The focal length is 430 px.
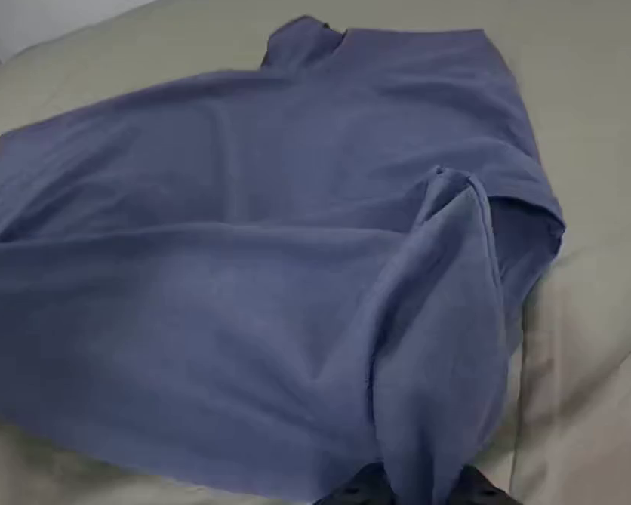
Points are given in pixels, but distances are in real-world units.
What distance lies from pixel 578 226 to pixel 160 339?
0.222 metres

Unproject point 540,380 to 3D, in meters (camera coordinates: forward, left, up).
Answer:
(0.154, -0.091, -0.053)

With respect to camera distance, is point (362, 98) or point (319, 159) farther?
point (362, 98)

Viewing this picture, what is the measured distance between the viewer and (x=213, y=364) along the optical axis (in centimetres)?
19.1

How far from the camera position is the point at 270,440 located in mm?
166

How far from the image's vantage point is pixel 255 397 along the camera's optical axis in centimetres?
17.7

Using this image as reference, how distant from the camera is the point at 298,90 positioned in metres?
0.336

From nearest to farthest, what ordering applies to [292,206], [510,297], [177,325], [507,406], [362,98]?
[507,406] → [510,297] → [177,325] → [292,206] → [362,98]

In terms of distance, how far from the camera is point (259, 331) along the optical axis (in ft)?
0.628

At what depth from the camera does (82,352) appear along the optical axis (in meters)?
0.216

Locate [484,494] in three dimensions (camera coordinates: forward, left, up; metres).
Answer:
(0.079, -0.035, -0.053)

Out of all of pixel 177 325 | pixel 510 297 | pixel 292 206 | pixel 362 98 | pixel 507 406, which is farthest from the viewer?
pixel 362 98

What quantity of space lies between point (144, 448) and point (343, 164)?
18.8 centimetres

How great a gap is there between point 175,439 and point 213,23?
59.5 cm

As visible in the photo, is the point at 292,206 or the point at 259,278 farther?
the point at 292,206

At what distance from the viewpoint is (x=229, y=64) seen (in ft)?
1.443

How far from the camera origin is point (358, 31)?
0.377 m

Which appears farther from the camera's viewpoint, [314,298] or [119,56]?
[119,56]

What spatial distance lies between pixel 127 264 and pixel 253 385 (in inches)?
4.71

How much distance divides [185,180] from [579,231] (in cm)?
24.9

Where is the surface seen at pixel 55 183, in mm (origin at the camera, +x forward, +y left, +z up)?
(336, 229, 61)

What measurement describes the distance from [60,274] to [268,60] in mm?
258

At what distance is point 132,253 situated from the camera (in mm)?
251
